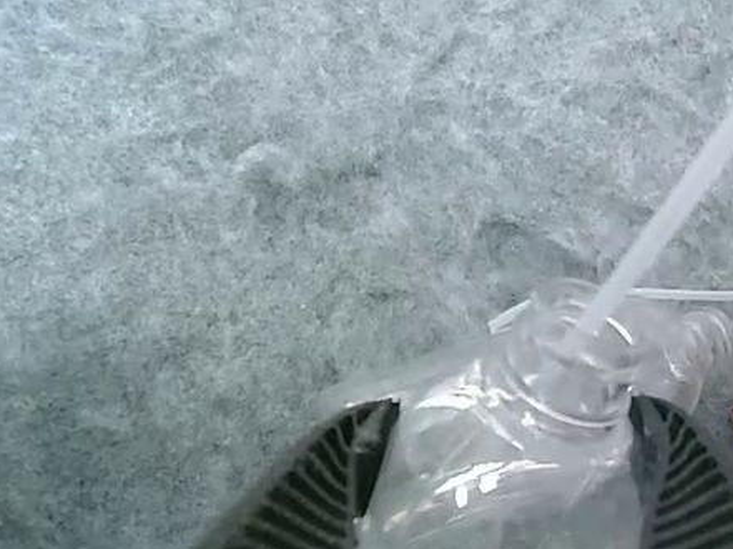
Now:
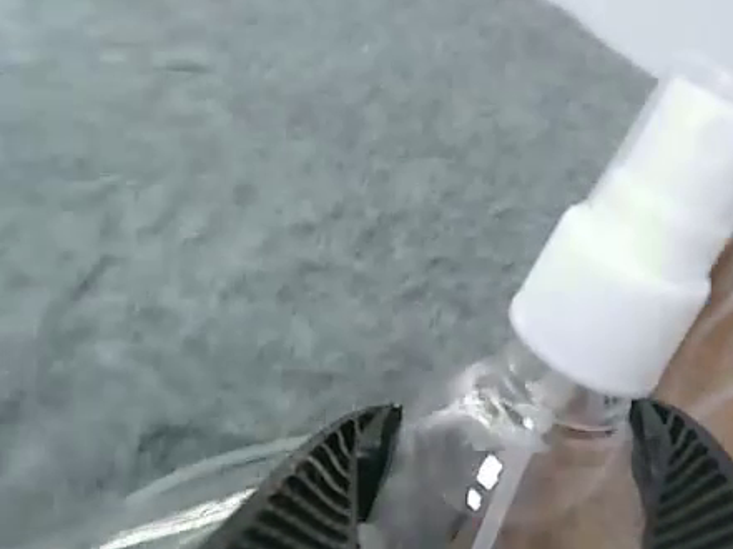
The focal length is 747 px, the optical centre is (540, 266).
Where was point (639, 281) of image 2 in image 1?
moved
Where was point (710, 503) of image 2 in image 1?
on the gripper
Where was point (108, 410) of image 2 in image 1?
[455, 190]
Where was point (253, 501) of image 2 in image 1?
on the gripper
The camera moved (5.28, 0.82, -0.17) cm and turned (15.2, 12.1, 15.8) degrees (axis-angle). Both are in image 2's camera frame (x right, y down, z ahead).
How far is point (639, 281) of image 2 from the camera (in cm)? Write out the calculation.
In image 1: it moved, so can't triangulate
Depth by eye: about 11.3 cm
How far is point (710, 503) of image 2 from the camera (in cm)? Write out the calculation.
In image 1: it moves with the camera, so can't triangulate
Depth by eye: about 9.7 cm
